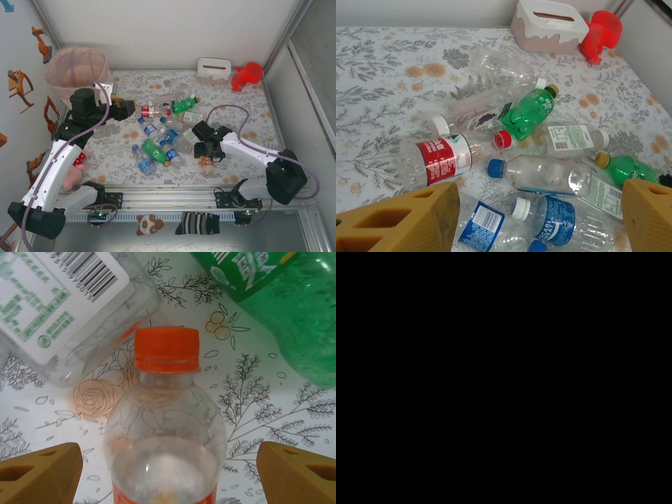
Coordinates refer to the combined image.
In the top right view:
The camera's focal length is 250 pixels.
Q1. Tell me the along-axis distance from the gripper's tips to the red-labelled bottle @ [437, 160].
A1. 195 mm

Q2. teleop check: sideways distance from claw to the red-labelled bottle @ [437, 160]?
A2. 136 mm to the left

